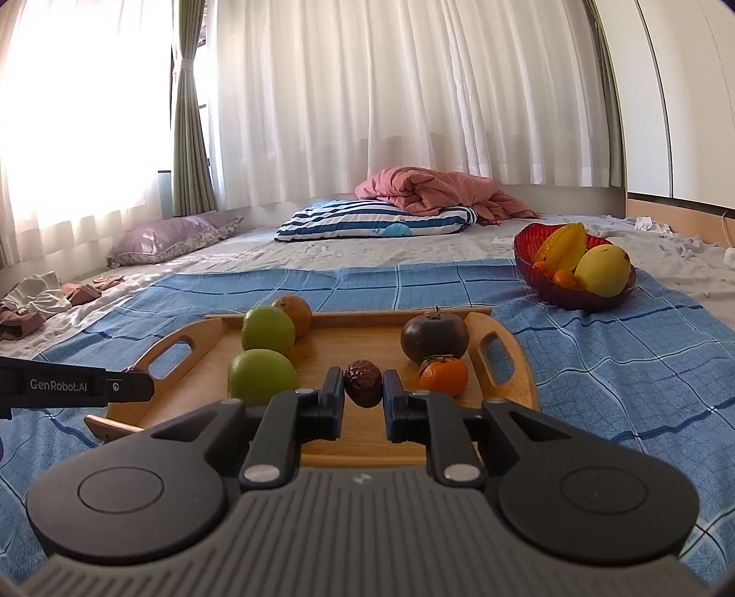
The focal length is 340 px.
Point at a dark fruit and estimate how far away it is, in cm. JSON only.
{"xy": [435, 332], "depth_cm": 30.0}
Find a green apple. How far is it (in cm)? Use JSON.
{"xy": [269, 328], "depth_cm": 32.8}
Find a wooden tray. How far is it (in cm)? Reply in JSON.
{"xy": [338, 339], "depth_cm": 39.0}
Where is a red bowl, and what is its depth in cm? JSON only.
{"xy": [532, 237], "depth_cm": 53.9}
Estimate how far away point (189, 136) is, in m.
1.50
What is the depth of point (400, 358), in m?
0.34
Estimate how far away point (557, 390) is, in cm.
25.1
